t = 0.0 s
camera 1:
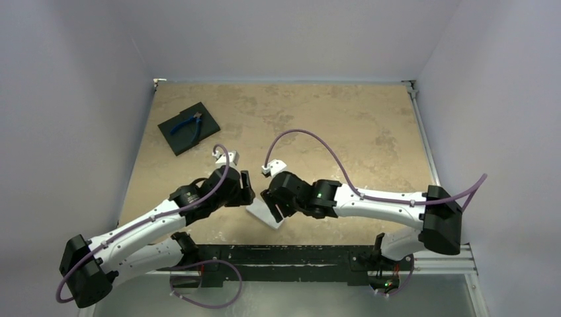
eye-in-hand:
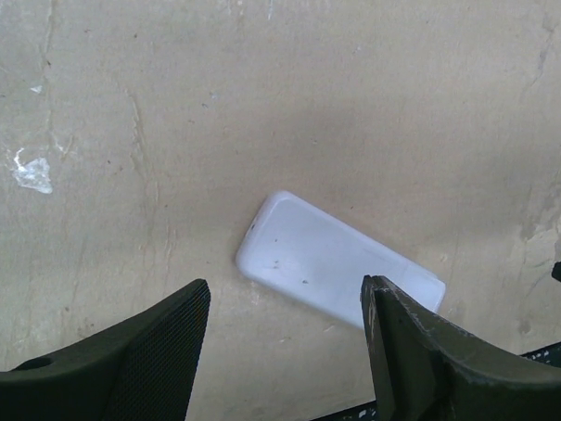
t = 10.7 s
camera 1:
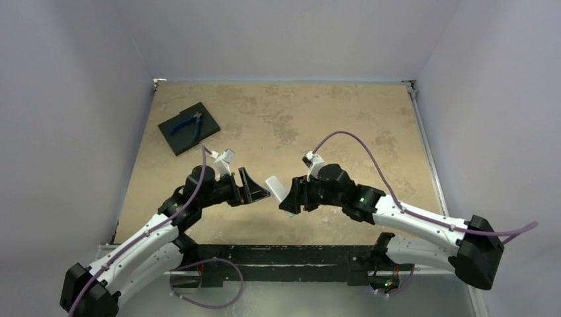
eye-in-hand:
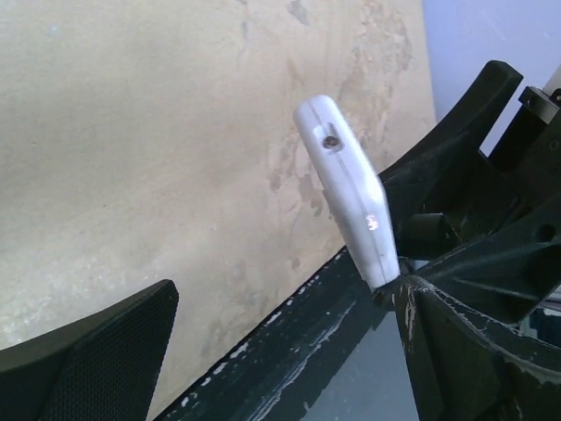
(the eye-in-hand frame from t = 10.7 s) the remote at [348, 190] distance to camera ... 12.7 cm
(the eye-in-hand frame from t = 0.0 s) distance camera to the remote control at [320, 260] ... 23.2 cm
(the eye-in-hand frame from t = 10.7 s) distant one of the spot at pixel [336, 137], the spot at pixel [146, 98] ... the spot at pixel [146, 98]
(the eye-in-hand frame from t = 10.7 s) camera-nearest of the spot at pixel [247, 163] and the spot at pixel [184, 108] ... the spot at pixel [184, 108]
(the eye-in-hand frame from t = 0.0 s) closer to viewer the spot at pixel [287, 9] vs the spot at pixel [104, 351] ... the spot at pixel [104, 351]
